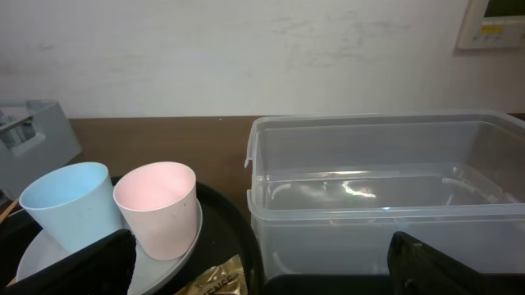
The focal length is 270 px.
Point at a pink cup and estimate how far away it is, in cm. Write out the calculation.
Position in the image: (153, 192)
Edges: (155, 163), (155, 258)
Span in the image = 258 - 163 = 95 px
Actual span ≈ 10.0 cm
Distance from the camera = focal length × actual span / span in the image = 270 × 10.0 / 95 = 28.4 cm
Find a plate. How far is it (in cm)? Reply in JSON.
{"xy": [153, 273], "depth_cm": 27.2}
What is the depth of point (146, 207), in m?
0.278
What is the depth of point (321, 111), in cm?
62.3
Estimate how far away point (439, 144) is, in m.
0.372
